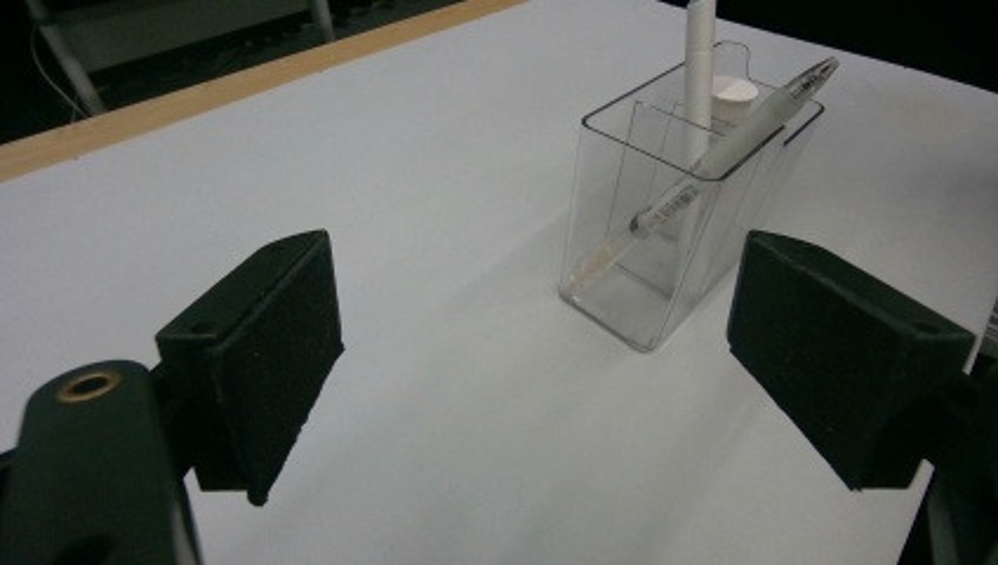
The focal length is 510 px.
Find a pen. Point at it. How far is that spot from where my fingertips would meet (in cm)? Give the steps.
Where the fingertips would meet: pixel (521, 260), depth ≈ 10.8 cm
Pen: pixel (787, 100), depth ≈ 18.3 cm
Forward = object depth − fingertip depth = 18.3 − 10.8 = 7.5 cm
Right of the fingertips ≈ 9.9 cm
Down from the fingertips ≈ -6.1 cm
Distance = √(forward² + right² + down²) = √(7.5² + 9.9² + (-6.1)²) = 13.8 cm
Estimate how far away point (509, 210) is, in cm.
32.9
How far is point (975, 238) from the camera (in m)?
0.31
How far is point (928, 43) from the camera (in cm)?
56.4
